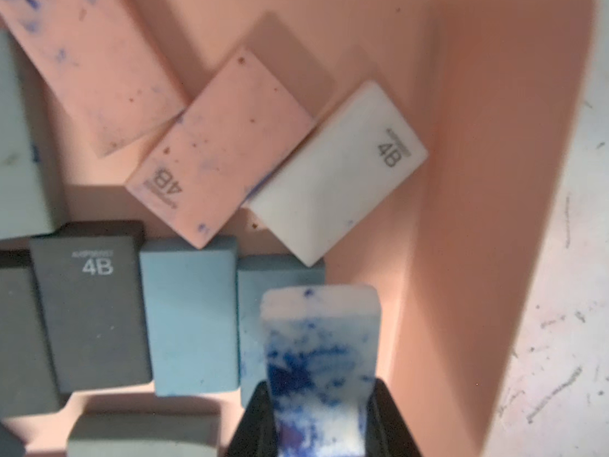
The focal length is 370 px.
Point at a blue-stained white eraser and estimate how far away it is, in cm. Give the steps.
Location: (319, 321)
Edges: (268, 376), (375, 370)
Apparent size = √((375 − 268)² + (376 − 370)²) = 107 px
Actual size ≈ 2.3 cm
Distance = focal length × actual size / apparent size = 370 × 2.3 / 107 = 8.0 cm
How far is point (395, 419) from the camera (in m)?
0.077
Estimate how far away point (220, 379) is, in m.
0.112
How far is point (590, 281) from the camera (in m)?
0.131
